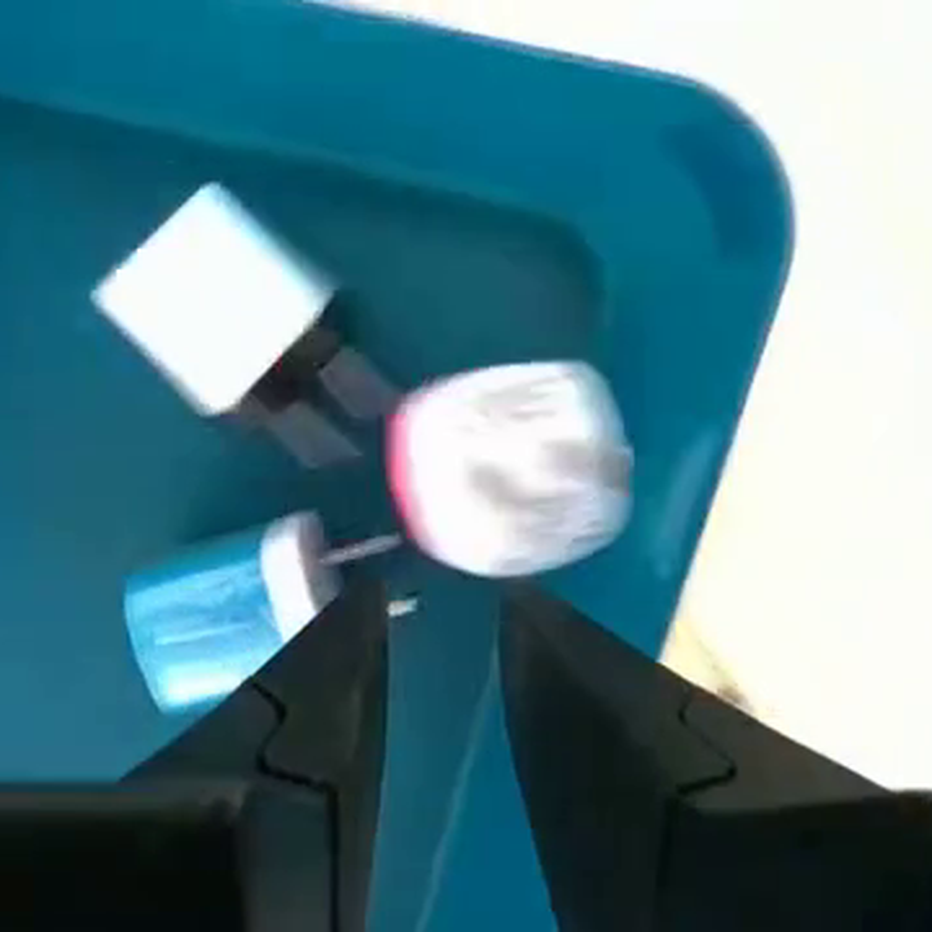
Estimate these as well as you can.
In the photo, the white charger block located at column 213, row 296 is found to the left of the gripper.
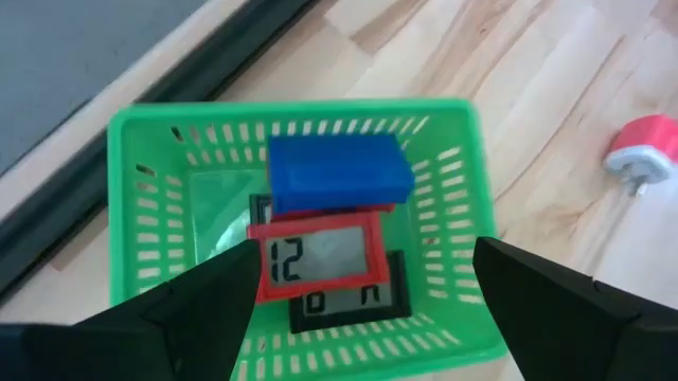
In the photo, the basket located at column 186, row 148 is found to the left of the gripper.
